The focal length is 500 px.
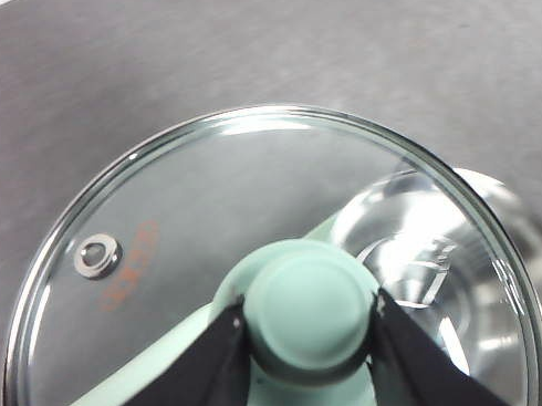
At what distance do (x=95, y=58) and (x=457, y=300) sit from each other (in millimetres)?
437

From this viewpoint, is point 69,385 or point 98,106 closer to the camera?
point 69,385

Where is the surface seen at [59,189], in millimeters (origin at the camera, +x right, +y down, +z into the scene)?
(-178, -12, 442)

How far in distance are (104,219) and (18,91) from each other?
376mm

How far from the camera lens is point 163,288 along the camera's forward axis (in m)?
0.17

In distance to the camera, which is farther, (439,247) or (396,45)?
(396,45)

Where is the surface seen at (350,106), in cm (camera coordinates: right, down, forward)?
(7.8, -9.5, 49.0)

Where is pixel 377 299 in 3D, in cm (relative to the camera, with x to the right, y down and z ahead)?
(2.4, 2.2, 11.1)

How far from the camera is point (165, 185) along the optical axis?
0.538 feet

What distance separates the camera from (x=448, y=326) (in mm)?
163

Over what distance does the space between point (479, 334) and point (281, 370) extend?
0.09m

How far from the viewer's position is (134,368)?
0.16 meters

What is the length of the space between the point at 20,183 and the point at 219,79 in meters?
0.20

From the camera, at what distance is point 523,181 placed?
1.545 ft

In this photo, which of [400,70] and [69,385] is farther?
[400,70]

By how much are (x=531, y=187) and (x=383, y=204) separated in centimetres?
36.6

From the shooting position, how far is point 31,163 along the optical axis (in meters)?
0.45

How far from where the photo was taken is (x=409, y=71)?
0.51 meters

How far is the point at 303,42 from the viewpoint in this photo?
0.52 metres

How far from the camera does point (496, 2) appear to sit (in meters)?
0.55

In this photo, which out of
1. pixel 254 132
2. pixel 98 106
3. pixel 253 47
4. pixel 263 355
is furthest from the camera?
pixel 253 47

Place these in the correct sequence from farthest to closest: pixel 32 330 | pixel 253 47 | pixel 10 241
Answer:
pixel 253 47
pixel 10 241
pixel 32 330

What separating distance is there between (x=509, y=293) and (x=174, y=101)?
387mm
